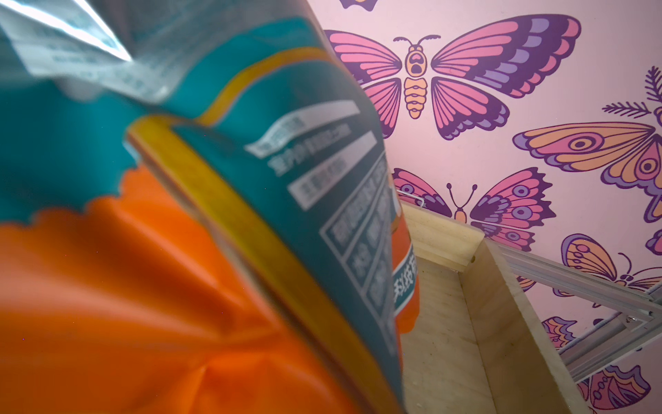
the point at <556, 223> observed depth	385 mm
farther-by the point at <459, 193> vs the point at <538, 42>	101 mm
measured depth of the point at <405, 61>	337 mm
